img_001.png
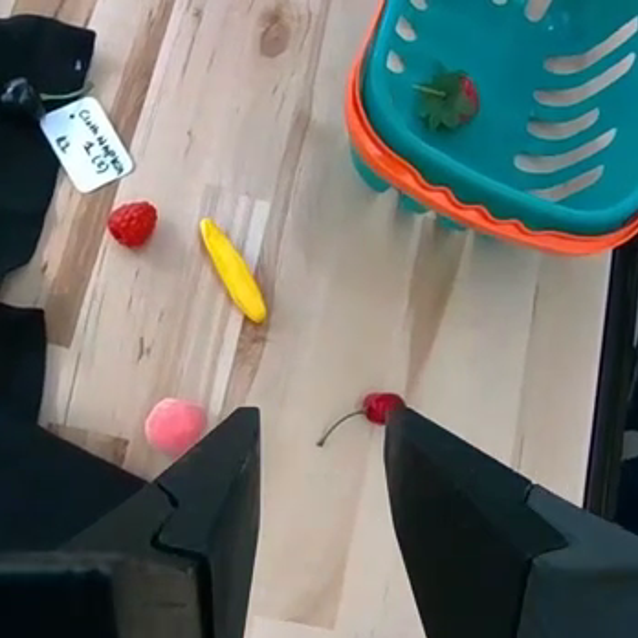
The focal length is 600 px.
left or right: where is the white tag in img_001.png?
left
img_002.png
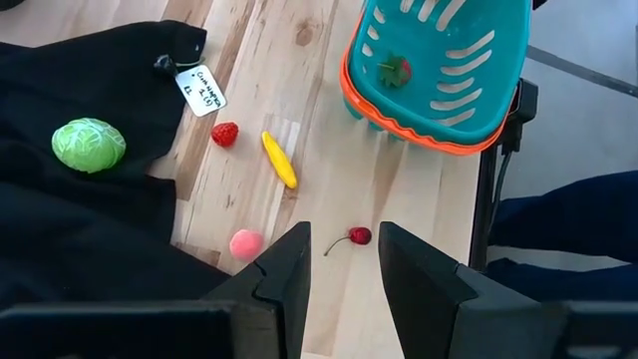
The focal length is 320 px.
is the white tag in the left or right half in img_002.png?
left
